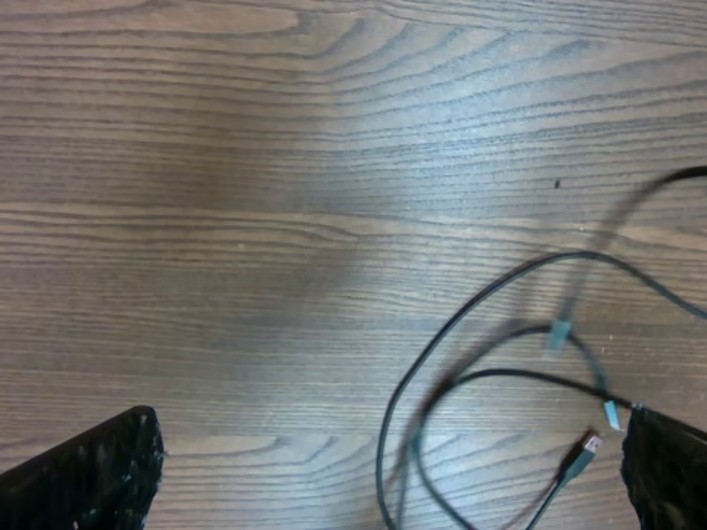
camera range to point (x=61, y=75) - 302 millimetres
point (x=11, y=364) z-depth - 341 millimetres
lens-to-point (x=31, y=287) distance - 329 millimetres
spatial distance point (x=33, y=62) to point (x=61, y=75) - 16 millimetres
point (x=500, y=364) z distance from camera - 344 millimetres
